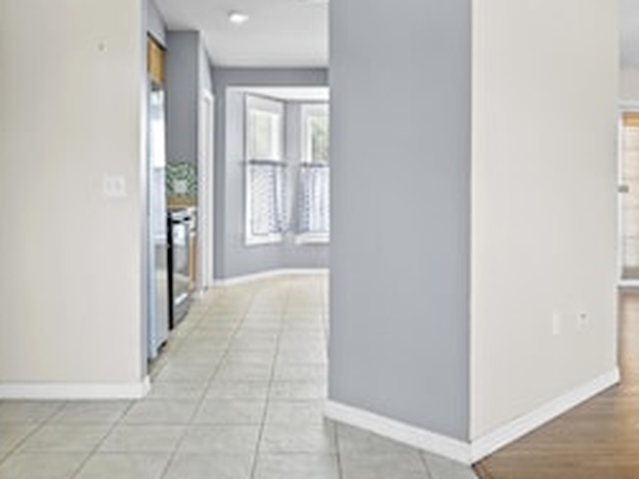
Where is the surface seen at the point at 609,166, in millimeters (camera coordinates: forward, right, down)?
(4026, 1658, -425)

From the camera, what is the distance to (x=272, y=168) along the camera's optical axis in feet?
30.2

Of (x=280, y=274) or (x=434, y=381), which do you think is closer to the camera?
(x=434, y=381)

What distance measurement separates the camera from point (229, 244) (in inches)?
337

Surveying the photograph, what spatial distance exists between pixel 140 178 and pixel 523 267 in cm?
198

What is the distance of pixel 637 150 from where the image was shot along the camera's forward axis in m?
8.35

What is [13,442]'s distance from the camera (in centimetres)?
305

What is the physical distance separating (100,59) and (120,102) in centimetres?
25

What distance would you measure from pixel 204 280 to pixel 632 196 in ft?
17.0

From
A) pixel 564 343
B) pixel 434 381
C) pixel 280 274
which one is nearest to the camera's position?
pixel 434 381

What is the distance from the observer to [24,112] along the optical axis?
12.0 feet

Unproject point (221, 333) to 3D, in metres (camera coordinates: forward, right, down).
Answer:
(5.59, -0.78, 0.74)

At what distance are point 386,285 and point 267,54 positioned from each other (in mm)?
5800

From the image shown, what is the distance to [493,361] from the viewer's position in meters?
2.99

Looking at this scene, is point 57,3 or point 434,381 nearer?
point 434,381

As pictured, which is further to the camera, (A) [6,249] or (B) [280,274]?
(B) [280,274]

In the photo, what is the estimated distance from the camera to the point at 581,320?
3725 millimetres

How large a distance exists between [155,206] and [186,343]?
1.30 meters

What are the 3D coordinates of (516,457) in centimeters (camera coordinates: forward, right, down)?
(292, 81, 90)

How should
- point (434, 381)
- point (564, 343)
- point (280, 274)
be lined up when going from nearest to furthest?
point (434, 381)
point (564, 343)
point (280, 274)

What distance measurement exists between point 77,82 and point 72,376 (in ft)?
5.11

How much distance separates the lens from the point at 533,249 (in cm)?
328

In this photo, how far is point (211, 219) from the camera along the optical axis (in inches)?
328
